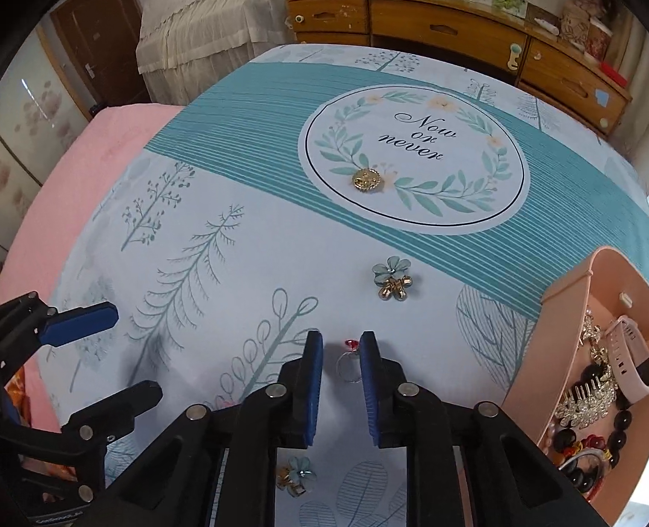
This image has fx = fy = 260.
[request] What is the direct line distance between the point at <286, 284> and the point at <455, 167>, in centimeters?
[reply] 14.8 centimeters
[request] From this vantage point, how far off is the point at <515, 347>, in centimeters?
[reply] 11.1 centimeters
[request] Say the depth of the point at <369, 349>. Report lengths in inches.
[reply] 4.0 inches
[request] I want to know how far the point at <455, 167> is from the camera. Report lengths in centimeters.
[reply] 16.9 centimeters
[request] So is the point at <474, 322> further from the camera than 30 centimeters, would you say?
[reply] no
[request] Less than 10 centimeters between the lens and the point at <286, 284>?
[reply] no
